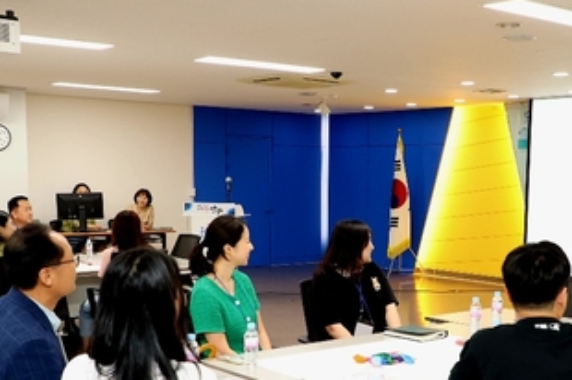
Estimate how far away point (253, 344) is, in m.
3.48
